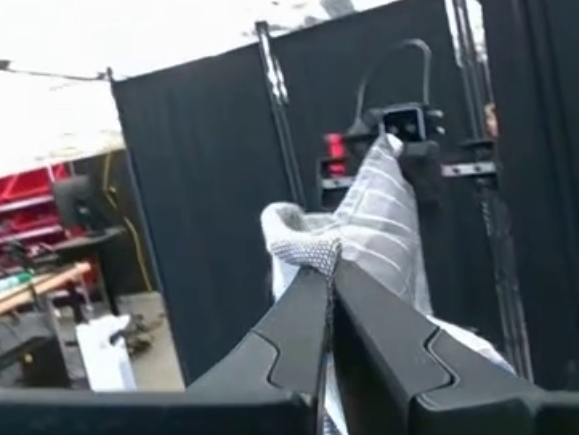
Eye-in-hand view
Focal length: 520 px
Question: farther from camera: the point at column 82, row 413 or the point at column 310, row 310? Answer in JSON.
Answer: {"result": "point at column 310, row 310"}

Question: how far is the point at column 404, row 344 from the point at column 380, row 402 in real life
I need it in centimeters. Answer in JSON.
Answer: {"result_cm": 1.0}

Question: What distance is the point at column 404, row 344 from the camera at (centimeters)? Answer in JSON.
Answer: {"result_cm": 7.0}

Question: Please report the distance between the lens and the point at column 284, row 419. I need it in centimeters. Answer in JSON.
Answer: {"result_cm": 3.4}

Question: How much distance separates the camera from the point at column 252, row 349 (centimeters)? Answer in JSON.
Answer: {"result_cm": 6.9}

